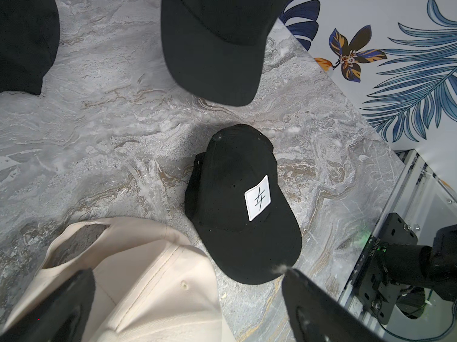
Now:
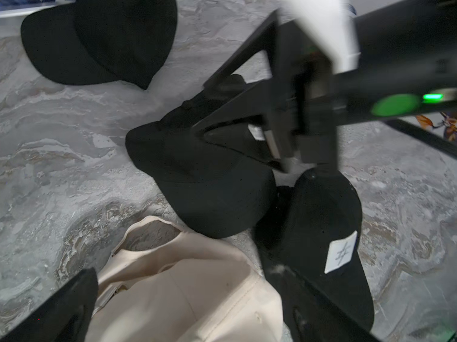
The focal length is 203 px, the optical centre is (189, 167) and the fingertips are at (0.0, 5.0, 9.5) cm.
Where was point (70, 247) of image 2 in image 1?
out of view
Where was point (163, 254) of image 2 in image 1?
[91, 257]
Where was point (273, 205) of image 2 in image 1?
[193, 174]
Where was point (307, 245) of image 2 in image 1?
[224, 202]
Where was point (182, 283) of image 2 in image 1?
[105, 280]
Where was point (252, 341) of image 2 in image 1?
[177, 308]
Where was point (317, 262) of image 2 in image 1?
[239, 213]
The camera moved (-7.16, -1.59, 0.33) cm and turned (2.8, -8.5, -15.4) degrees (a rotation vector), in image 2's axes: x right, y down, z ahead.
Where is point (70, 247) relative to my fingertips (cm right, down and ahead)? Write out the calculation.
Match in image 1: out of view, so can't triangulate
Estimated depth ~ 25.4 cm
Right of the camera ~ -15.0 cm
Down from the camera ~ 9.5 cm
Offset = (right, down, depth) - fingertips = (-15.0, 9.5, 25.4) - (0.0, 5.0, 9.5) = (-15.0, 4.5, 15.9) cm
Would closing now pinch that exact spot? no
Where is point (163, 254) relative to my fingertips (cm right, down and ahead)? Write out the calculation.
Match in image 1: (91, 257)
Lens distortion: small
With the camera's turn undone = (91, 257) rotated by (-2.8, 8.5, 15.4) degrees = (104, 238)
Disparity in x = 104 - 163 = -59 px
Pixels from centre = 104 - 189 = -85 px
Depth = (focal length * move right - pixels from centre * move ahead) / disparity = (203 * (-7.16) - (-85) * 0.33) / (-59) = (-1453.48 - (-28.05)) / (-59) = -1425.43 / (-59) = 24.2 cm
Right of the camera ~ -3.1 cm
Down from the camera ~ 9.7 cm
Offset = (right, down, depth) - fingertips = (-3.1, 9.7, 24.2) - (0.0, 5.0, 9.5) = (-3.1, 4.7, 14.7) cm
Would closing now pinch that exact spot? no
